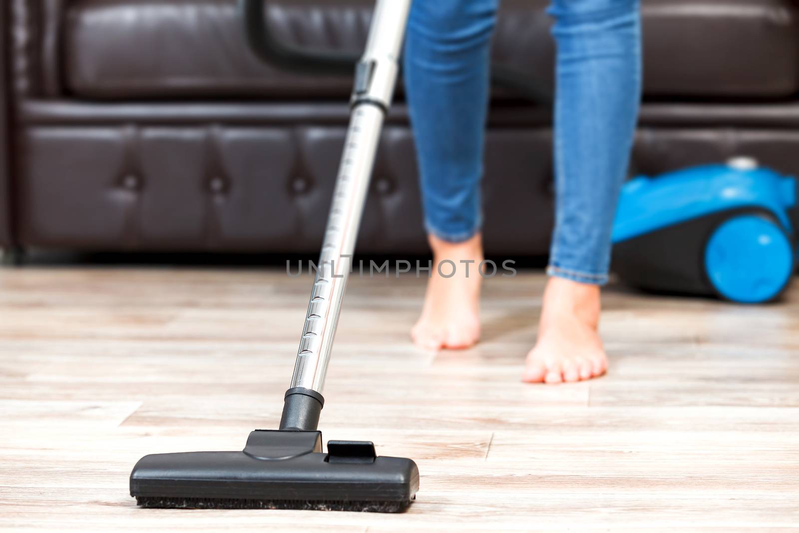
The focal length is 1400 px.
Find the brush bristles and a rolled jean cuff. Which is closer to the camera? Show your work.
Brush bristles: pixel (267, 503), depth ≈ 148.3 cm
Rolled jean cuff: pixel (578, 275), depth ≈ 197.8 cm
Depths: 148.3 < 197.8
Answer: brush bristles
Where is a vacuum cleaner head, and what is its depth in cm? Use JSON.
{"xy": [279, 475], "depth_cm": 146.5}
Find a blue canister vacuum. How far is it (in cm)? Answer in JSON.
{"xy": [709, 231], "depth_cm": 237.3}
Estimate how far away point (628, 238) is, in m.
2.46
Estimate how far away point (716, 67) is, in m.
2.59
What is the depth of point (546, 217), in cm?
269.0
